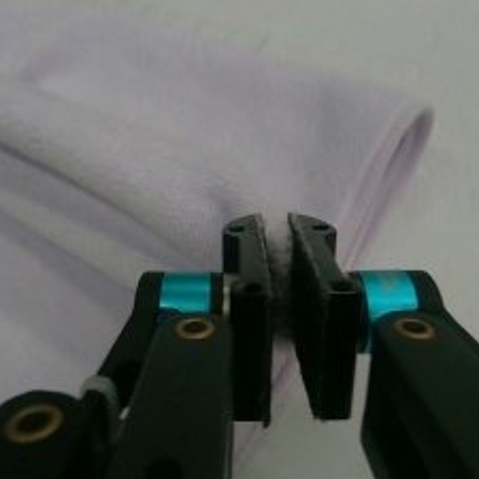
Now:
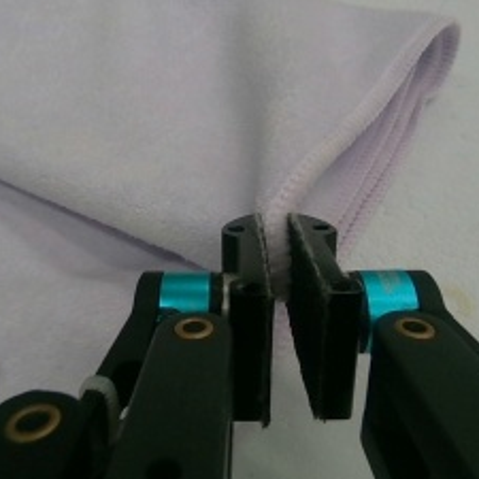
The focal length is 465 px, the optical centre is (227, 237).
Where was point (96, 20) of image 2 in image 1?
out of view
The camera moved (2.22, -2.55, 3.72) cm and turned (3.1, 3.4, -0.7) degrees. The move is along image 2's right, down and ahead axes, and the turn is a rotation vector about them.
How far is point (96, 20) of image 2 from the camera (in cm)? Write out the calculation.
Same point in image 1: out of view, so can't triangulate
Depth ≈ 20.8 cm
